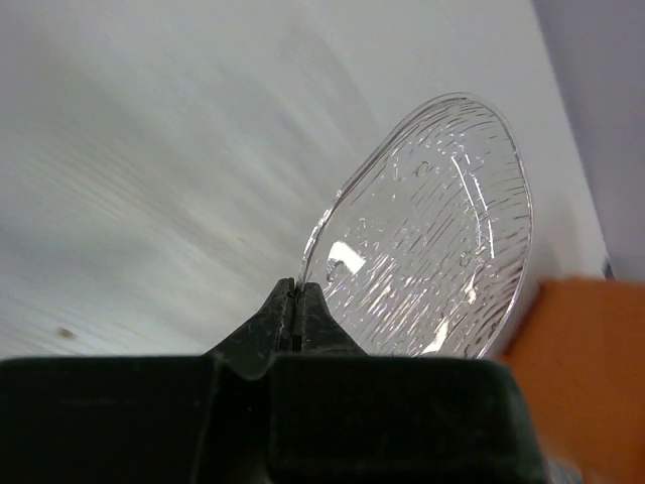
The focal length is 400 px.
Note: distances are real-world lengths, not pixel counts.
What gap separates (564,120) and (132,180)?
0.529 m

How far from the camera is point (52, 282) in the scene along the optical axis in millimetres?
175

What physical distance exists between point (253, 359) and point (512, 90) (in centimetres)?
43.7

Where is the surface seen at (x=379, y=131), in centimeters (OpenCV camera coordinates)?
(4.8, -8.4, 29.3)

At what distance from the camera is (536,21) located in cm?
42.1

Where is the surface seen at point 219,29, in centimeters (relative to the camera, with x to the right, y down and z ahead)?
(-5.0, -11.3, 20.6)

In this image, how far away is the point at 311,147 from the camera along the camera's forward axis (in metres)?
0.256

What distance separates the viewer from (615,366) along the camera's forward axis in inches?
16.01

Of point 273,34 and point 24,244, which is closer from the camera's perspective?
point 24,244

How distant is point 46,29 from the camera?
6.33 inches

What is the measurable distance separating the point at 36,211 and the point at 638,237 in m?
0.829

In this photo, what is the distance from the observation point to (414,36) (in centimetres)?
30.3

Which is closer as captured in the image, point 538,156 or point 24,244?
point 24,244

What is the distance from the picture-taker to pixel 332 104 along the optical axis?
261 millimetres

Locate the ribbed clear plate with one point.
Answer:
[443,232]

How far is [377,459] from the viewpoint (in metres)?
0.029

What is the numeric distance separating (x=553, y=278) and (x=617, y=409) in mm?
205

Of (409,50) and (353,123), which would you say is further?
(409,50)
